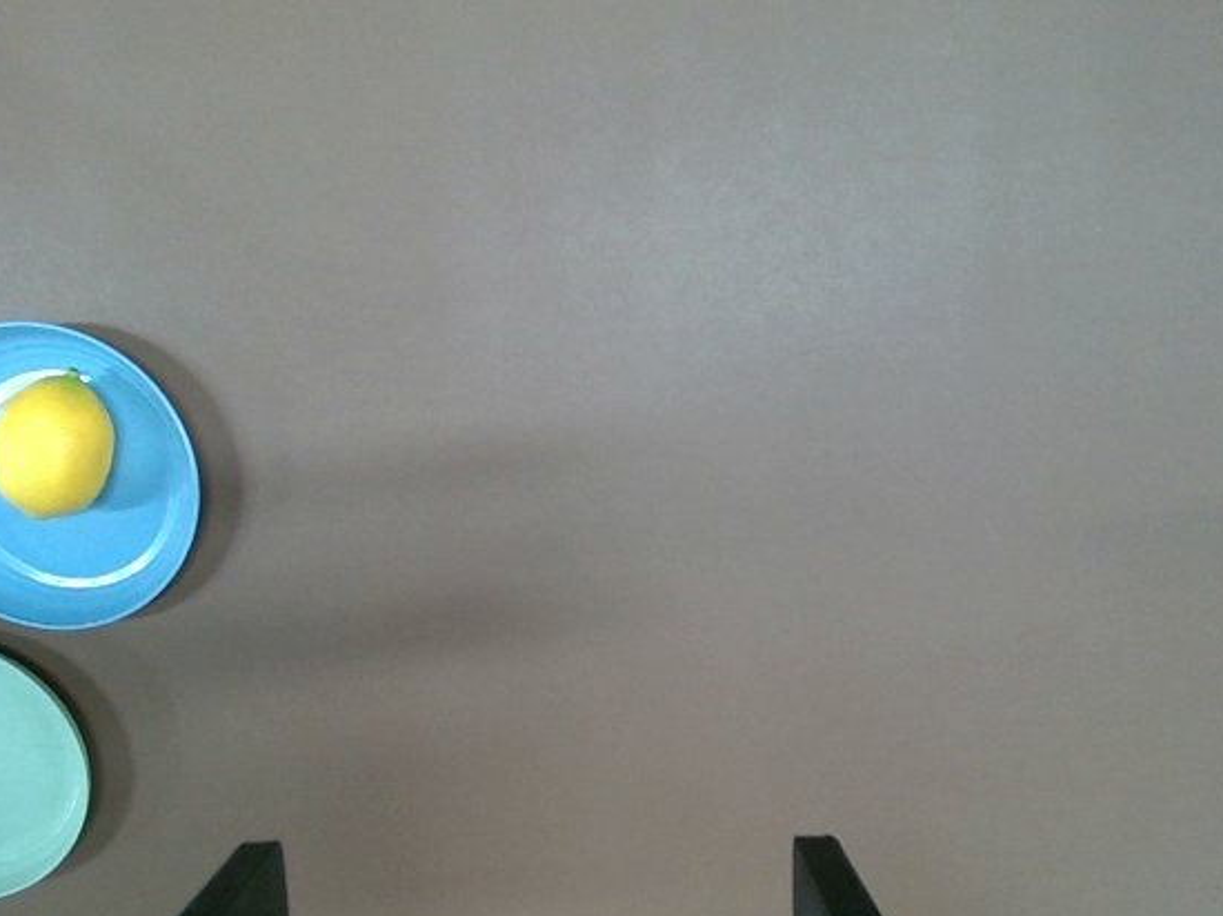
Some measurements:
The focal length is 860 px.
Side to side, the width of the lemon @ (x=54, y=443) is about 80 mm.
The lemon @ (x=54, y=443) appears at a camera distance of 504 mm.
